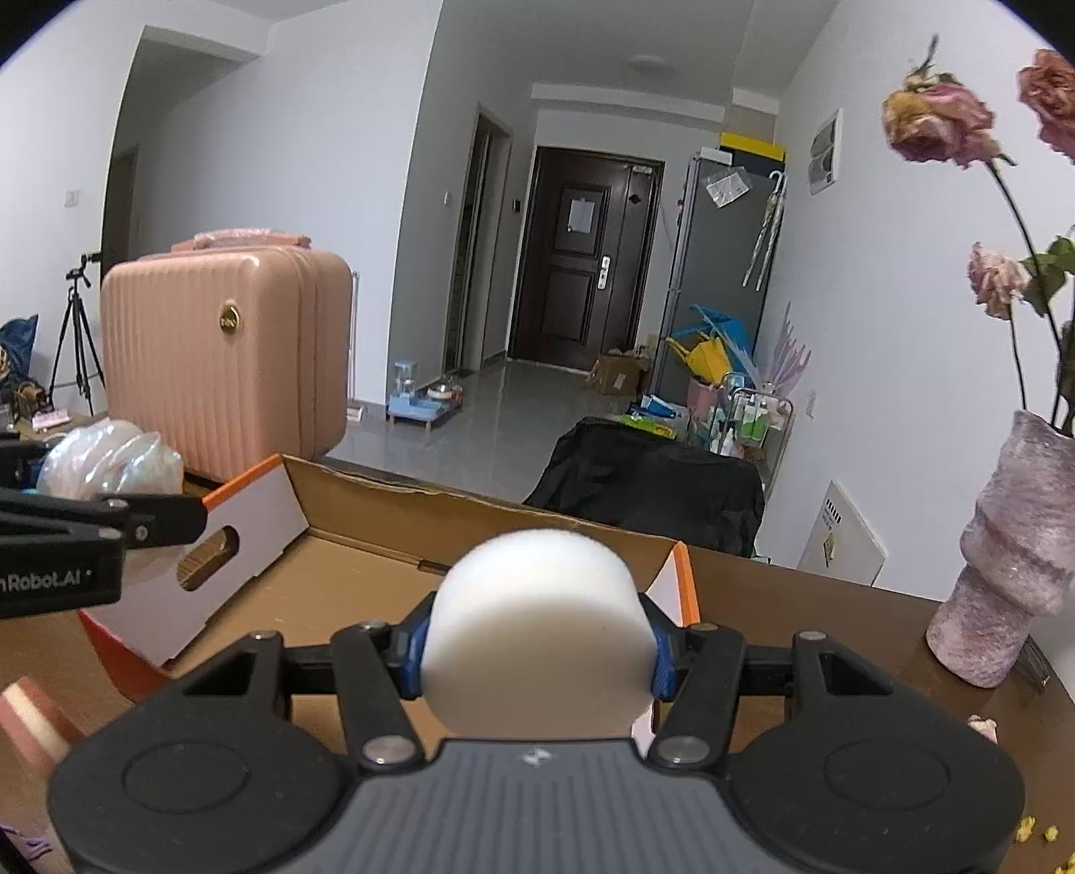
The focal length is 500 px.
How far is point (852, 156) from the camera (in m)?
1.181
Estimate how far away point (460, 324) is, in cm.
355.7
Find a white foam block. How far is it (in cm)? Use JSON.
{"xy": [539, 645], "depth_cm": 9.6}
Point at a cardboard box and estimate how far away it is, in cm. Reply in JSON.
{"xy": [326, 550], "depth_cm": 37.9}
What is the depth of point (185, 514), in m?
0.146
